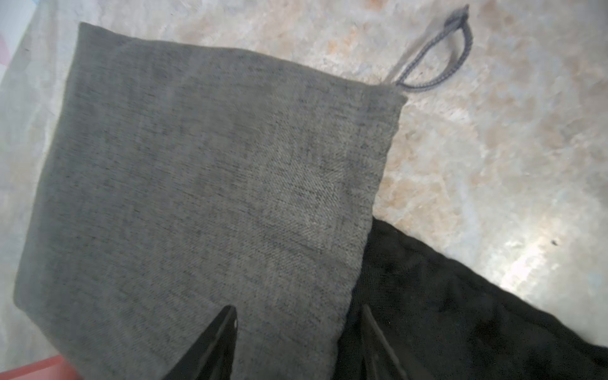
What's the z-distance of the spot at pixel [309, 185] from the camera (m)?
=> 0.112 metres
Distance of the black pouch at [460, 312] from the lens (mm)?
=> 96 millimetres
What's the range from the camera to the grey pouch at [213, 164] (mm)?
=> 127 millimetres
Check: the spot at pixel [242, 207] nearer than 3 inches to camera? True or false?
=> false
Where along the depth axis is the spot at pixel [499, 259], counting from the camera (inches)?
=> 4.0 inches
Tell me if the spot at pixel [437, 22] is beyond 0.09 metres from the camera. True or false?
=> true
